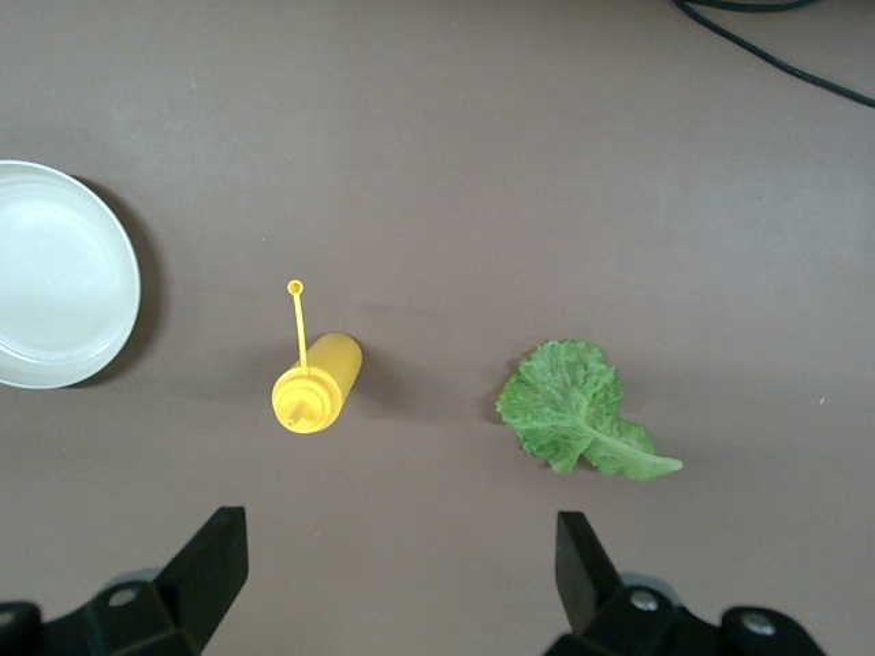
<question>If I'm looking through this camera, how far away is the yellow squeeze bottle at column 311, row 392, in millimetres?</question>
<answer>345 millimetres.</answer>
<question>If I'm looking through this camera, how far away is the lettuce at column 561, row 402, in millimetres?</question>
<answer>484 millimetres.</answer>
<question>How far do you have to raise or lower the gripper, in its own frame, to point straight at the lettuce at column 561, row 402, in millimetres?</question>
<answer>Down 43 millimetres.</answer>
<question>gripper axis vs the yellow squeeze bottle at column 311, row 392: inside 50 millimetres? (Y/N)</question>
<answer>N.</answer>
